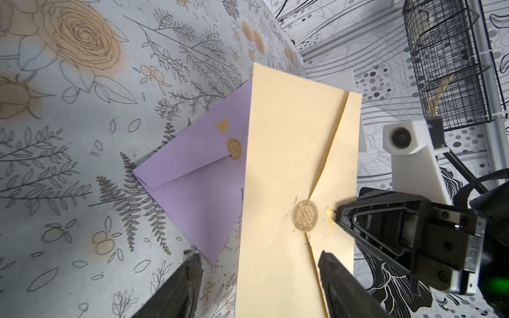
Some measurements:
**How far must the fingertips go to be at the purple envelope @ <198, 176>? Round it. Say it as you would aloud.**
ten centimetres

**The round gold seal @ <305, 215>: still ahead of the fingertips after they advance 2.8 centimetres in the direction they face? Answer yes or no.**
yes

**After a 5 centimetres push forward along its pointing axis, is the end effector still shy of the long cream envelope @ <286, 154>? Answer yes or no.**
yes

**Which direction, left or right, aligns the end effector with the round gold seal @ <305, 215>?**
right

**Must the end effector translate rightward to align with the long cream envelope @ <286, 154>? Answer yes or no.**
yes

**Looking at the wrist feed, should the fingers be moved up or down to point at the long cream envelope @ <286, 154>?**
up

